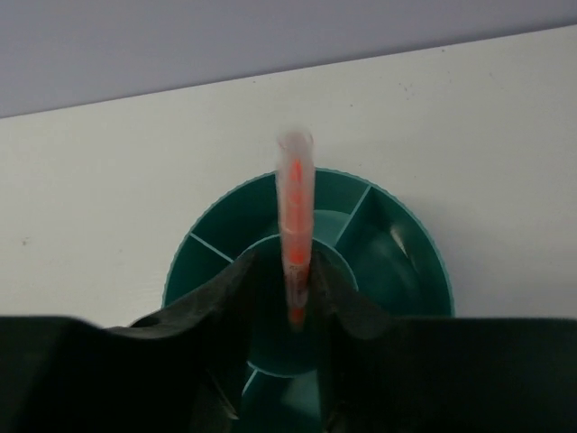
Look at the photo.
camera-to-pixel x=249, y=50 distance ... 31.1cm.
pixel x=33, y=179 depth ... 35.1cm.
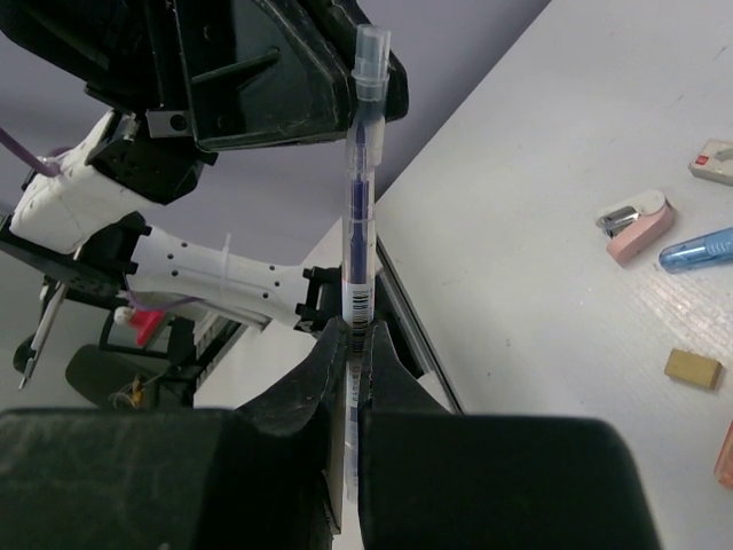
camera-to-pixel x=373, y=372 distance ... 9.8cm.
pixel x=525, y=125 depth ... 60.1cm.
